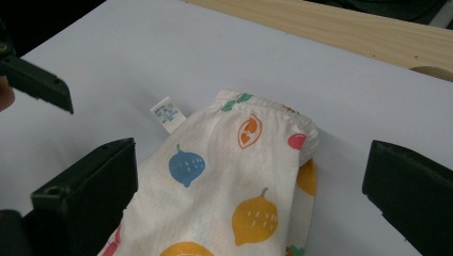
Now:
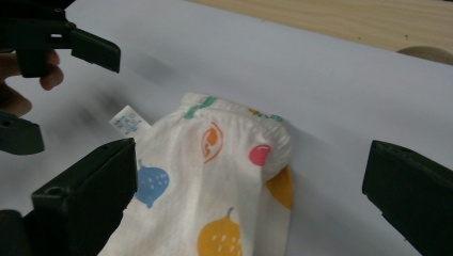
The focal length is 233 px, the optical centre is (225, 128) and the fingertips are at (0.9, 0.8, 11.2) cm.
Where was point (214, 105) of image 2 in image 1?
[250, 100]
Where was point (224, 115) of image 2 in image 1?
[263, 109]
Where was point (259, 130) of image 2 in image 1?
[294, 122]
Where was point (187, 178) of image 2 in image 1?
[222, 163]
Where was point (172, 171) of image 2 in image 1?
[208, 156]
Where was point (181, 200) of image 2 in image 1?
[215, 182]
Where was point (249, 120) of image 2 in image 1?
[285, 113]
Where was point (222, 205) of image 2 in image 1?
[258, 185]
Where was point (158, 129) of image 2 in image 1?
[197, 119]
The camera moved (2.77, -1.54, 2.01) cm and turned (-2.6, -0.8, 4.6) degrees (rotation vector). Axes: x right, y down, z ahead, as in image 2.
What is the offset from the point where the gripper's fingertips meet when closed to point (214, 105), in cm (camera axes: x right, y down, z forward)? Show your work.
Match in image 1: (250, 100)
Lens distortion: small
Corrected for the turn = (250, 100) rotated by (2.6, 0.8, -4.6) degrees = (251, 87)
Shift in x = 251 - 214 = 37 px
Pixels from centre = 251 - 225 = 26 px
Depth = (focal length · move right - pixels from centre · move ahead) / shift = (233 · 2.77 - 26 · 2.01) / 37 = (645.41 - 52.26) / 37 = 593.15 / 37 = 16.0 cm
Right of the camera = (x - centre x) · depth / focal length = (214 - 225) · 16.0 / 233 = -0.8 cm
Down from the camera = (y - centre y) · depth / focal length = (105 - 128) · 16.0 / 233 = -1.6 cm
Offset = (right, down, depth) - fingertips = (-0.8, -1.6, 16.0) - (0.9, 0.8, 11.2) = (-1.7, -2.4, 4.8) cm
Between the fingers? no
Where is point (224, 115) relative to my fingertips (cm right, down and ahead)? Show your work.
Match in image 1: (263, 109)
Lens distortion: small
Corrected for the turn = (263, 109) rotated by (2.6, 0.8, -4.6) degrees = (264, 95)
Shift in x = 264 - 224 = 40 px
Pixels from centre = 264 - 225 = 39 px
Depth = (focal length · move right - pixels from centre · move ahead) / shift = (233 · 2.77 - 39 · 2.01) / 40 = (645.41 - 78.39) / 40 = 567.02 / 40 = 14.2 cm
Right of the camera = (x - centre x) · depth / focal length = (224 - 225) · 14.2 / 233 = -0.1 cm
Down from the camera = (y - centre y) · depth / focal length = (115 - 128) · 14.2 / 233 = -0.8 cm
Offset = (right, down, depth) - fingertips = (-0.1, -0.8, 14.2) - (0.9, 0.8, 11.2) = (-1.0, -1.6, 3.0) cm
Between the fingers? no
